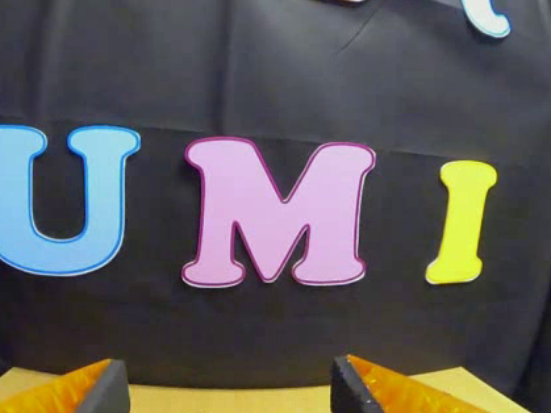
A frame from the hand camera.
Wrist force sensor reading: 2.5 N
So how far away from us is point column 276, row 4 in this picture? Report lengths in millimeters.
723

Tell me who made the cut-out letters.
I can't tell from the photo who made the letters.

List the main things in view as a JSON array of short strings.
["blue letter U", "pink letter M", "yellow letter I", "partly visible letters at the top", "black cloth", "light wooden surface", "orange and black gripper fingers"]

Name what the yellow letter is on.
On the black cloth

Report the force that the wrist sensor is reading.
The wrist force sensor reads 2.5 N.

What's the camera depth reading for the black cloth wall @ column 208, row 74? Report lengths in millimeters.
709

